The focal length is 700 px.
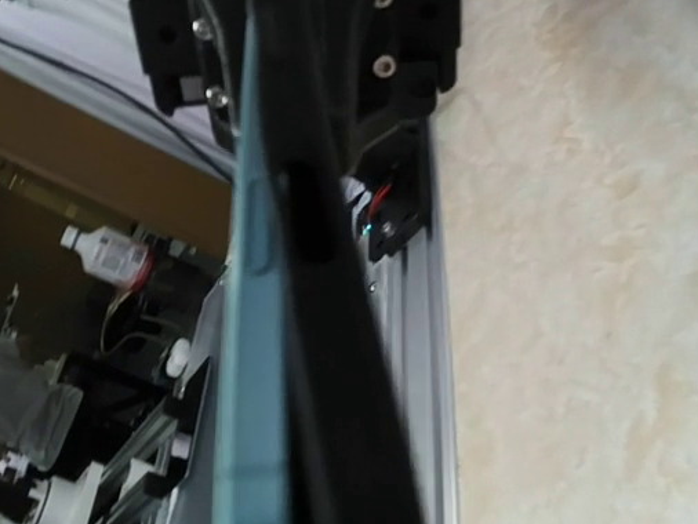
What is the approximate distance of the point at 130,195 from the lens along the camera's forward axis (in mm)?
1712

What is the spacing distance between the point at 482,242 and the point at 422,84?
0.233 metres

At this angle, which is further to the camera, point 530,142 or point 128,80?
point 128,80

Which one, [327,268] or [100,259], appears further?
[100,259]

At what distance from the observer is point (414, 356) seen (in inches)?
17.56

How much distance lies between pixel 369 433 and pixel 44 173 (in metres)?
1.743

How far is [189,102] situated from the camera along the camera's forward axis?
9.02 inches

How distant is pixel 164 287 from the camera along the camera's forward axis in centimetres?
102.4

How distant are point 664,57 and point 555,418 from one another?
7.81 inches

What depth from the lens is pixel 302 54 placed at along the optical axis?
4.61 inches

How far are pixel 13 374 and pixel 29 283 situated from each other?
103.66 inches

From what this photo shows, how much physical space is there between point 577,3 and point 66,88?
1.956 ft

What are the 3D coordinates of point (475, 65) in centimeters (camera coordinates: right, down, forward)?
(10.5, -16.2, 56.5)

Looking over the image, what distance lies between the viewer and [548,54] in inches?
18.26

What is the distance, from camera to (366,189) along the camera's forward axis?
2.041ft

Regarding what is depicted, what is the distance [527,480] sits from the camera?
311mm

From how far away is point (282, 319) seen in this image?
0.284ft

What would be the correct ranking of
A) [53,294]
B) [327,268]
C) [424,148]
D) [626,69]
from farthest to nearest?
[53,294], [424,148], [626,69], [327,268]

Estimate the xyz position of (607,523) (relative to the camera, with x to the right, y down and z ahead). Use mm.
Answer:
(102, 103, 260)

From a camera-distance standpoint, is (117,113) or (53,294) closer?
(117,113)

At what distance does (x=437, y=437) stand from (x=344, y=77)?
279 millimetres

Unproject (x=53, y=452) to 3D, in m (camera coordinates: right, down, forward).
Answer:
(-1.195, 0.779, 2.673)

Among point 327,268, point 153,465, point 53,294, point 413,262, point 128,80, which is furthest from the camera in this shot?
point 53,294
